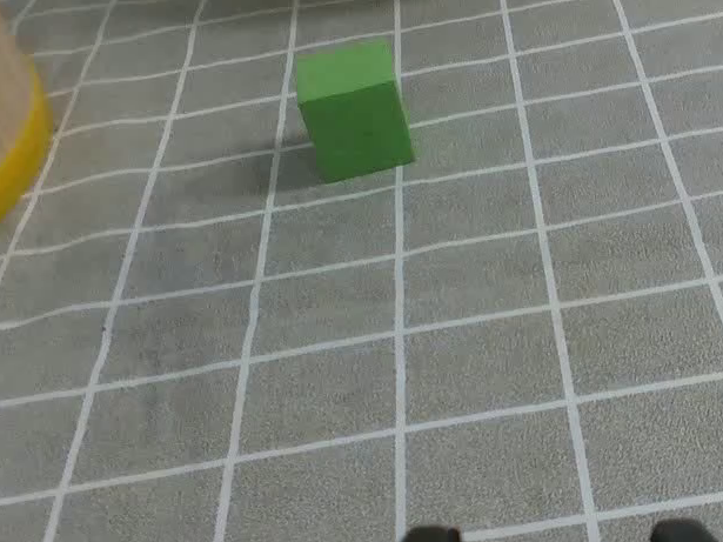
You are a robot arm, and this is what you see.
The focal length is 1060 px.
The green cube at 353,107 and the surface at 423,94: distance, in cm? Approx. 6.0 centimeters
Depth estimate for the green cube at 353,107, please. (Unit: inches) Approx. 15.5 inches
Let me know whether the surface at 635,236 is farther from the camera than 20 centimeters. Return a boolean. True
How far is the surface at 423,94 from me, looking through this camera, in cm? Approx. 44.5 centimeters
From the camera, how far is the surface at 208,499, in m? Approx. 0.301 meters
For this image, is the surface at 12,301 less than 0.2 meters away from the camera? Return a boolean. False
